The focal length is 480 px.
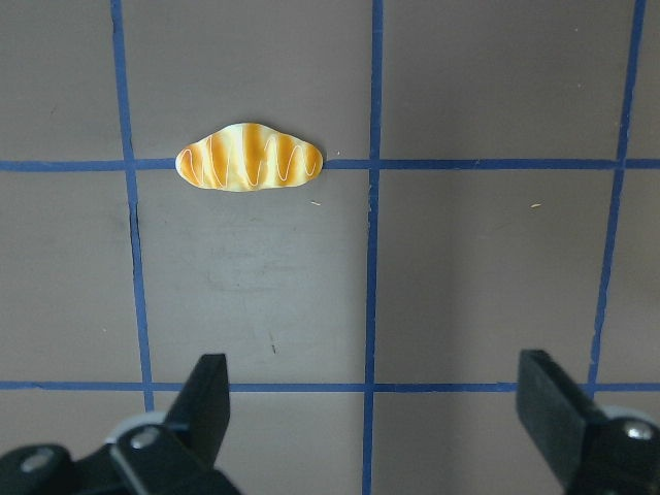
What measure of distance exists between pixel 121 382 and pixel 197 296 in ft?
0.433

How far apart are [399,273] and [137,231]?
268 mm

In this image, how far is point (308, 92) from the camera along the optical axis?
17.92 inches

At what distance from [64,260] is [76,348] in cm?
9.7

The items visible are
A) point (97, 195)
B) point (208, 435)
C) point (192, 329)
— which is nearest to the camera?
point (208, 435)

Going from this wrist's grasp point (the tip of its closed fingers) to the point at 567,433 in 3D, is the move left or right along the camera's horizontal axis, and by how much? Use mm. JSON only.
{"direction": "right", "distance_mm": 43}

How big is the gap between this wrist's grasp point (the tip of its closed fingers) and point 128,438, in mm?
82

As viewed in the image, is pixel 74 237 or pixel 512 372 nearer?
pixel 74 237

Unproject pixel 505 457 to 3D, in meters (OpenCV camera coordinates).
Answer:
(0.188, 0.238, 0.541)

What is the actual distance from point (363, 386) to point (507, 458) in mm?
186

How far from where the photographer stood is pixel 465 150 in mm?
467

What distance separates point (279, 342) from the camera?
51.2cm

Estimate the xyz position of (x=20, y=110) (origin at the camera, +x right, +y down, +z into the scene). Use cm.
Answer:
(-30.4, -12.9, 45.9)

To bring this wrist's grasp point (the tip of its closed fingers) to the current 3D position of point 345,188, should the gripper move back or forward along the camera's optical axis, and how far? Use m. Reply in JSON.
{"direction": "forward", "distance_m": 0.316}

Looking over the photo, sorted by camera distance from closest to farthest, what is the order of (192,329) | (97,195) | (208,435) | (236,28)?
(208,435) → (236,28) → (97,195) → (192,329)

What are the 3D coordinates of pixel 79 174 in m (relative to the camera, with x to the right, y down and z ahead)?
(-0.254, -0.070, 0.473)

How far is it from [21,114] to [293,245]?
11.36 inches

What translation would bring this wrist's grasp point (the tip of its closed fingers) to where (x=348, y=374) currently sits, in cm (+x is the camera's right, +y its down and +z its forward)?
(-0.1, 10.0, 36.0)

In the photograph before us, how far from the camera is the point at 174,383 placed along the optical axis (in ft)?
1.713

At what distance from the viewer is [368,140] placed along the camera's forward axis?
46.5 centimetres

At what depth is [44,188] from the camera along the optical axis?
0.475 metres

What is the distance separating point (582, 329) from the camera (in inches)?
19.96

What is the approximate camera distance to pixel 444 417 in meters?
0.530

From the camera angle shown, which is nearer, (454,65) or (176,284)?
(454,65)

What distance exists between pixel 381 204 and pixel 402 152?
55mm

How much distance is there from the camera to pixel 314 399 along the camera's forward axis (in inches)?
20.70

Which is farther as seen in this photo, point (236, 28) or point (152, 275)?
point (152, 275)
